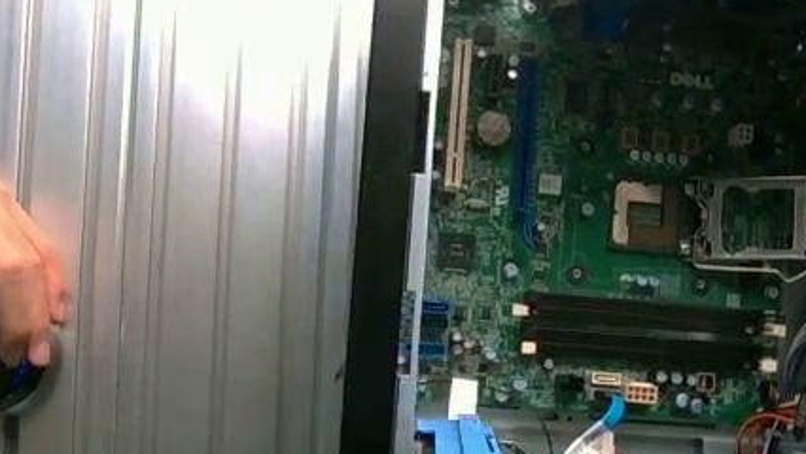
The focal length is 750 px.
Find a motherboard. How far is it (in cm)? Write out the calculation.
Pixel: (613, 214)
Opposite edges: (591, 411), (638, 47)
Size in pixels = sqrt((638 - 591)**2 + (411 - 47)**2) = 367 px
True size ~ 21.8 cm
Distance = focal length * true size / size in pixels = 750 * 21.8 / 367 = 44.6 cm
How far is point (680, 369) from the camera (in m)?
0.44
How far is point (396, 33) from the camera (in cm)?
27.8
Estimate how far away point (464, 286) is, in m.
0.44
